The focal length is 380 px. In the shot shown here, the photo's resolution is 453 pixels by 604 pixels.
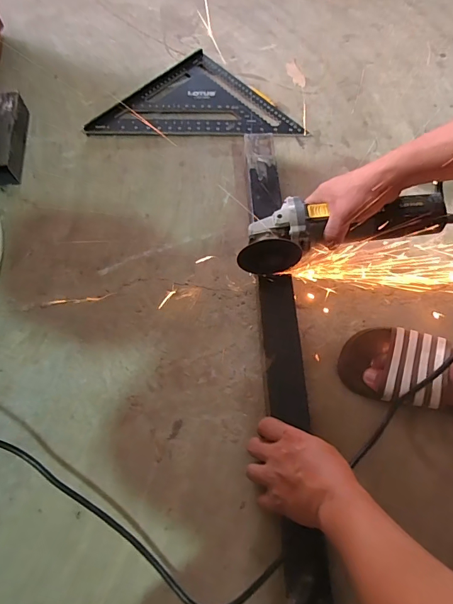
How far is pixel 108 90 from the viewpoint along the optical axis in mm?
761

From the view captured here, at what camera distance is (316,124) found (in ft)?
2.41

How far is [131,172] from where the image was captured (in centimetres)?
69.3

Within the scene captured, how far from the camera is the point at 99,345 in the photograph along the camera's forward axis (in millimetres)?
571

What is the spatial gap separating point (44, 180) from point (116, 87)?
0.858 feet

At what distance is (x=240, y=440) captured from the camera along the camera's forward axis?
0.52 m

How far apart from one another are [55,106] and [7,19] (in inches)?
11.44

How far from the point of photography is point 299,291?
0.60 m

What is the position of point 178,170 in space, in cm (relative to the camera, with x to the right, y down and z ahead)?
(-9.0, -24.5, 69.7)

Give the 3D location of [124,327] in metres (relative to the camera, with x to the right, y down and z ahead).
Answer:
(-0.157, 0.039, 0.582)

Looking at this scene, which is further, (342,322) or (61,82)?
(61,82)

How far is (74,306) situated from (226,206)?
0.30 m

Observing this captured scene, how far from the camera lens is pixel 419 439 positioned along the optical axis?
0.52 m

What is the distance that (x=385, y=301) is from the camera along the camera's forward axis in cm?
60.0

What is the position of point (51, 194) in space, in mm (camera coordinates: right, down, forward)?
(-312, -192, 667)

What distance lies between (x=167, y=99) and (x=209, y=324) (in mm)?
471

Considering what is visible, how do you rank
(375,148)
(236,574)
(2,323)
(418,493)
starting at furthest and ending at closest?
(375,148) → (2,323) → (418,493) → (236,574)

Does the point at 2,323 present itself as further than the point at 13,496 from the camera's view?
Yes

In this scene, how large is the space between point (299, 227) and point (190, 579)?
1.465 ft

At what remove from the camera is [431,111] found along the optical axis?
2.397 feet

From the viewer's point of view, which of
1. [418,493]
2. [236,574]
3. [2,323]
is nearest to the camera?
[236,574]

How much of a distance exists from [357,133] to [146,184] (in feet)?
1.35

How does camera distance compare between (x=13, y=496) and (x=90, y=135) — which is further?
(x=90, y=135)
